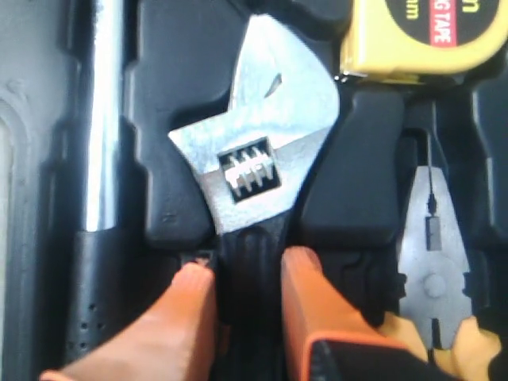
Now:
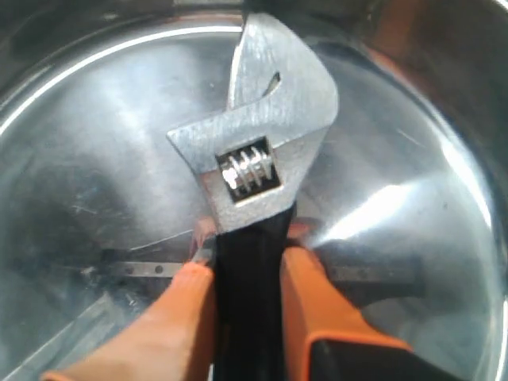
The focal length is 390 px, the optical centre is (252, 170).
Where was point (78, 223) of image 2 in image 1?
out of view
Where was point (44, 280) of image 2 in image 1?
out of view
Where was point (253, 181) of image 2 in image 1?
moved
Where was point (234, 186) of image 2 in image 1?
moved
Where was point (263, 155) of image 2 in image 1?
moved
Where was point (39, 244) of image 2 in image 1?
out of view
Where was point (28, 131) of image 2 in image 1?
out of view
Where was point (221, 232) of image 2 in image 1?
moved
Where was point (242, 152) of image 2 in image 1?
moved
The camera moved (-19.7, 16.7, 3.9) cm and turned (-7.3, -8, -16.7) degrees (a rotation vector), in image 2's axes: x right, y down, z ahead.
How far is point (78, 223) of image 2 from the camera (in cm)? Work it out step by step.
Same point in image 1: out of view, so can't triangulate
Estimated depth ~ 12.7 cm
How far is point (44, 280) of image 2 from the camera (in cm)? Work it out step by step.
Same point in image 1: out of view, so can't triangulate
Estimated depth ~ 12.4 cm
